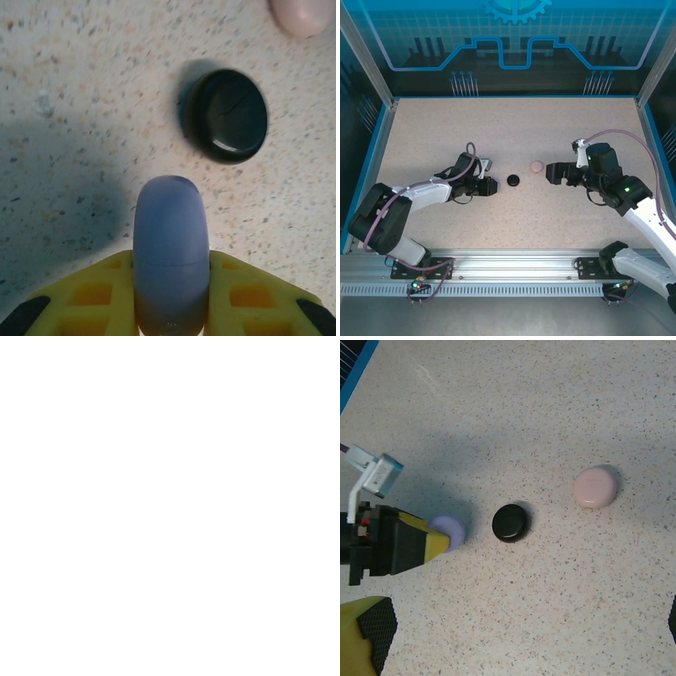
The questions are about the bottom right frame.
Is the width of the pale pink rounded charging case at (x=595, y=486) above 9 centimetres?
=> nope
